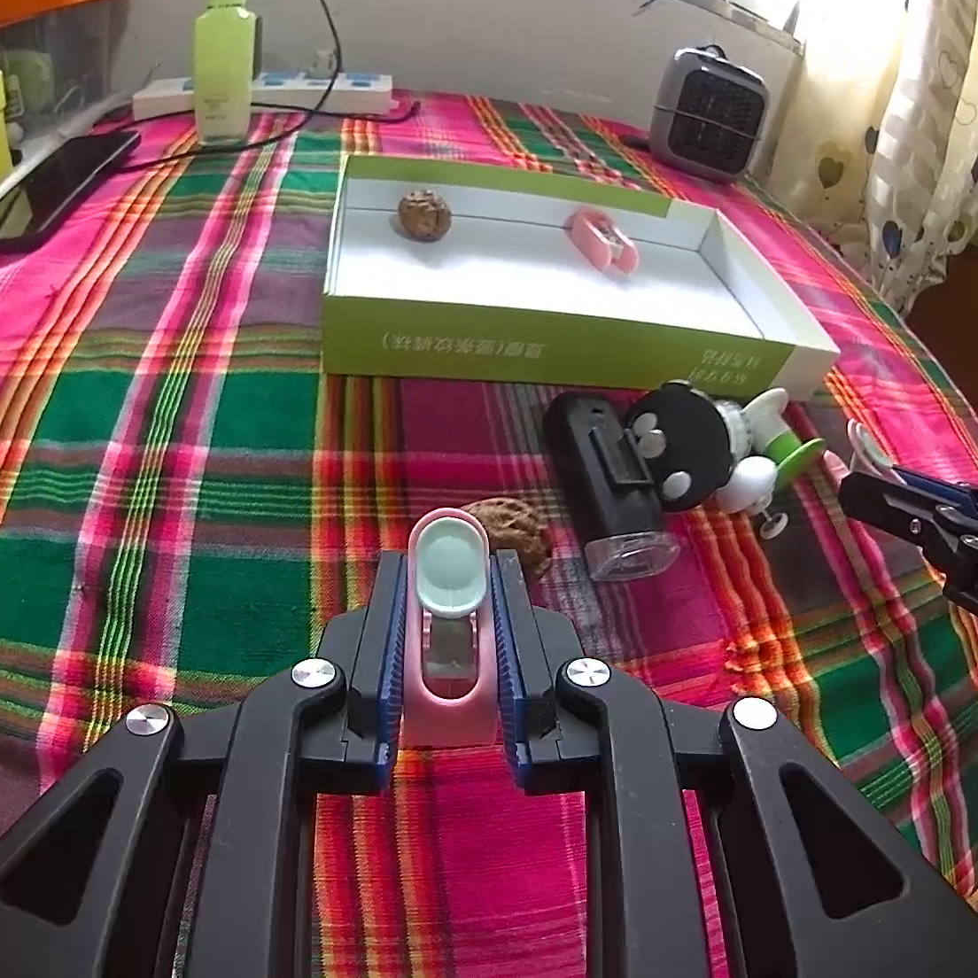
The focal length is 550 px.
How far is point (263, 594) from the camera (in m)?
0.143
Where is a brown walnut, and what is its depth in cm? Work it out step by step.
Position in the image: (518, 527)
Endpoints: (491, 498), (546, 570)
Size in the image = sqrt((546 - 491)**2 + (570 - 498)**2) = 91 px
True size ~ 2.5 cm
Depth = focal length * true size / size in the image = 550 * 2.5 / 91 = 15.1 cm
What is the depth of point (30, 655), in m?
0.113
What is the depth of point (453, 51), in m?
0.569
